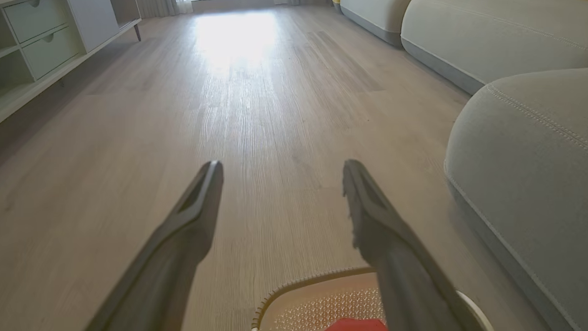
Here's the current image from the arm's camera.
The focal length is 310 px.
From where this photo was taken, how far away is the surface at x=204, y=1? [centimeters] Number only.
301.9
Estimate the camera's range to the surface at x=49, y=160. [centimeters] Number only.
103.1
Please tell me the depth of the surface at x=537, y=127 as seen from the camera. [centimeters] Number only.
46.7
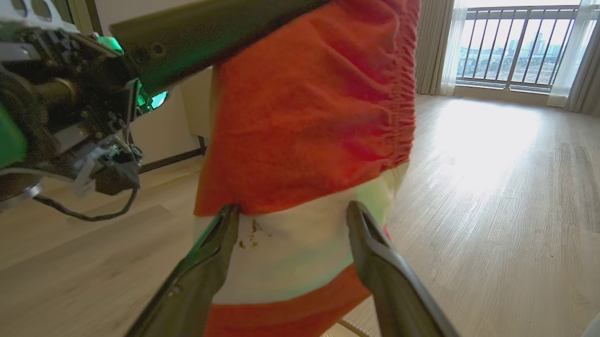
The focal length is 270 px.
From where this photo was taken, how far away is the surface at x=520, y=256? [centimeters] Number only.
82.3
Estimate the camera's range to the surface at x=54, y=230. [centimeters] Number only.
95.8
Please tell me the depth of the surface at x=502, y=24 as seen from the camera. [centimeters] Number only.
270.7
